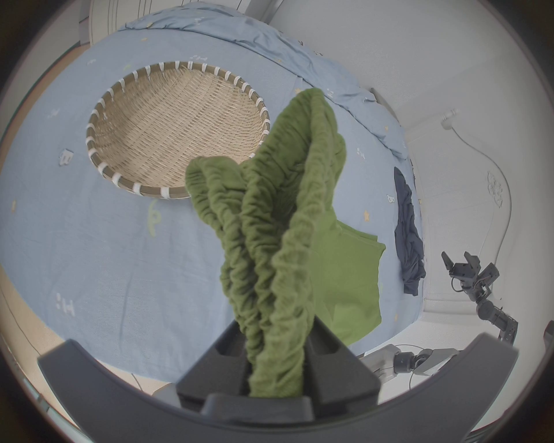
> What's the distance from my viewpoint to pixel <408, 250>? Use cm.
48.0 centimeters from the camera.
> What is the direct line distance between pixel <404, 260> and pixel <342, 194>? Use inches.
My estimate is 16.3 inches.
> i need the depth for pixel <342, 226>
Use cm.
About 33.0 centimeters from the camera.
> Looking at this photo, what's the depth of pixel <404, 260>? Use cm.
Approximately 47.2 centimeters.
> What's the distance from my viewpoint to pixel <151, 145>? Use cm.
Roughly 18.4 centimeters from the viewpoint.
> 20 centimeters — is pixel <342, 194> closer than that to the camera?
Nope
